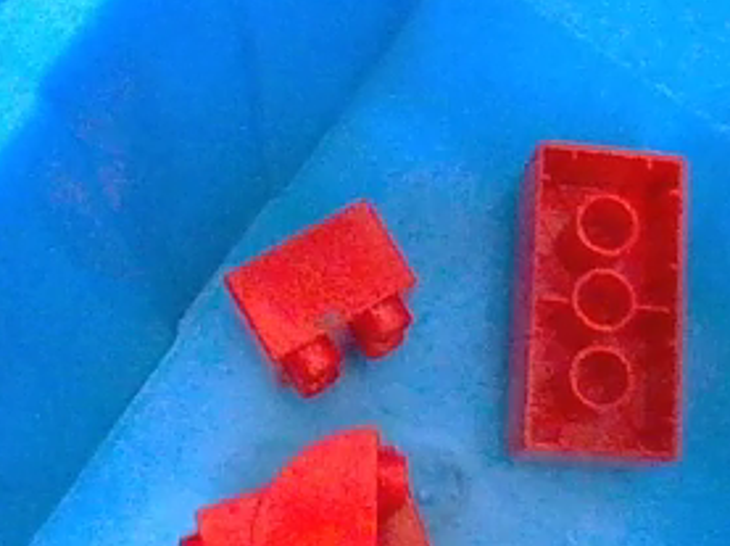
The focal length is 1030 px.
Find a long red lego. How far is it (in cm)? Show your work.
Location: (604, 214)
Edge pixels: (594, 458), (608, 148)
Size in pixels = sqrt((608 - 594)^2 + (458 - 148)^2) = 310 px
Real size: about 6.5 cm
Distance = focal length * real size / size in pixels = 1030 * 6.5 / 310 = 21.6 cm
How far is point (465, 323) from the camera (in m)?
0.227
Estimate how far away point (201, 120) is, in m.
0.164
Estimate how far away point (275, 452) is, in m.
0.218
